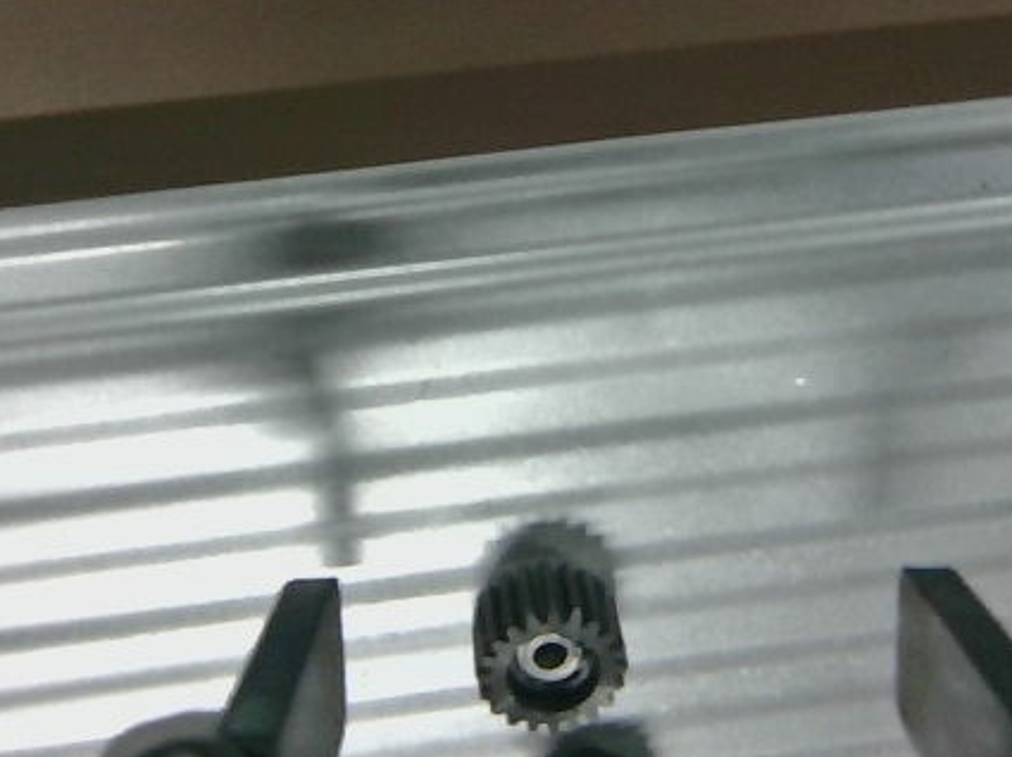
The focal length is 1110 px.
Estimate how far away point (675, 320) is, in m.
0.158
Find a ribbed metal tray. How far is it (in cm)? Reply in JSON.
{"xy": [806, 358], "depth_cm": 16.2}
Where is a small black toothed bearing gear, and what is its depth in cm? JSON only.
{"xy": [553, 662], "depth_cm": 16.2}
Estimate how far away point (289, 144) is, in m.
0.150
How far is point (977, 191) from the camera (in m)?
0.157
